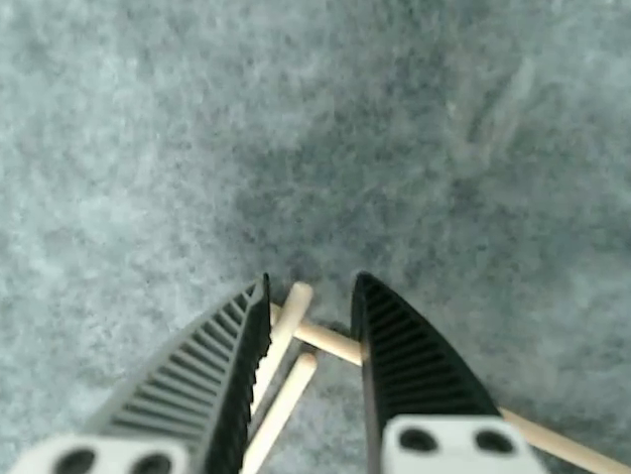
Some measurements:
Prompt: Which has the larger distance to the camera, point [141, 36] or point [528, 422]?
Response: point [528, 422]

Prompt: Estimate how far from the lens point [543, 299] is. Measure in centimetres. Number only.
Response: 12.3

Prompt: From where this photo was taken, how far away is point [564, 126] in centimetres? Number only.
Response: 10.9

Prompt: So how far away from us is point [571, 346] in this picture in centimetres? Number only.
Response: 12.6

Prompt: distance camera point [341, 79]
Measure in centimetres. Number only.
Response: 10.8

Prompt: What is the depth value of point [178, 222] in centimetres? Number only.
Response: 12.2

Prompt: Measure point [341, 79] to point [543, 299], straight line. Measure in centimetres. Number only.
Response: 7.8

